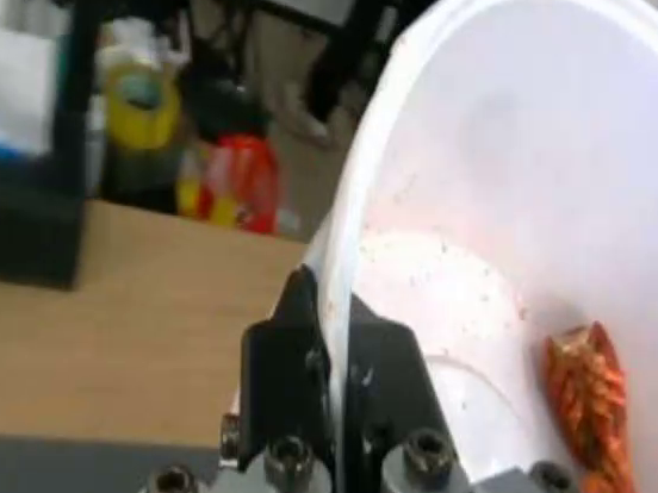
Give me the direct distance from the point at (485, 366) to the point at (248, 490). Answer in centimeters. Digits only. 15.5
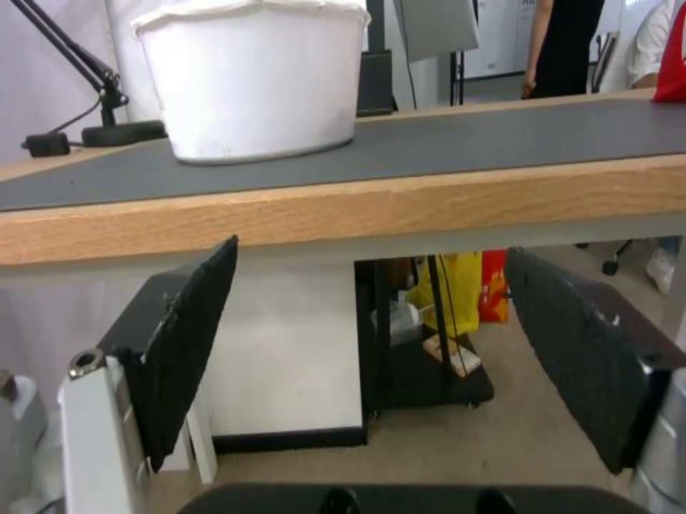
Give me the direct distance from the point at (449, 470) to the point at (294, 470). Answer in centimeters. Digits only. 46.6
